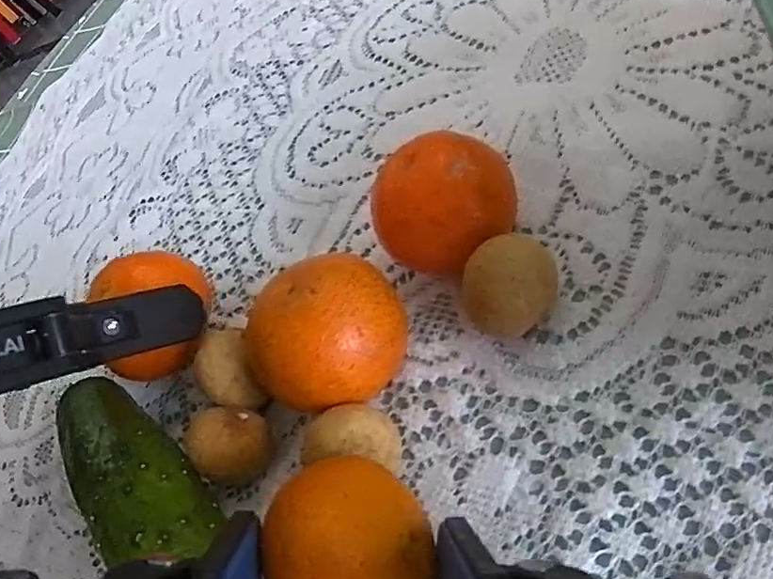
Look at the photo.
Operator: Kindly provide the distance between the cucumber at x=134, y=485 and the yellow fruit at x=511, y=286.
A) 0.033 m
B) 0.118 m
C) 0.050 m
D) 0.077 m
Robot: B
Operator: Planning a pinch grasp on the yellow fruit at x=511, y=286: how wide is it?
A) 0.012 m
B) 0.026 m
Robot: B
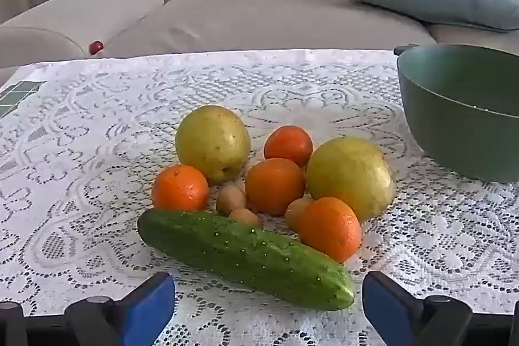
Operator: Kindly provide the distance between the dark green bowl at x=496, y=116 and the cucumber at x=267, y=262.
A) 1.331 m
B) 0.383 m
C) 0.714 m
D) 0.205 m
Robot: D
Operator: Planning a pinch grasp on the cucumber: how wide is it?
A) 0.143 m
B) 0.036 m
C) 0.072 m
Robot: B
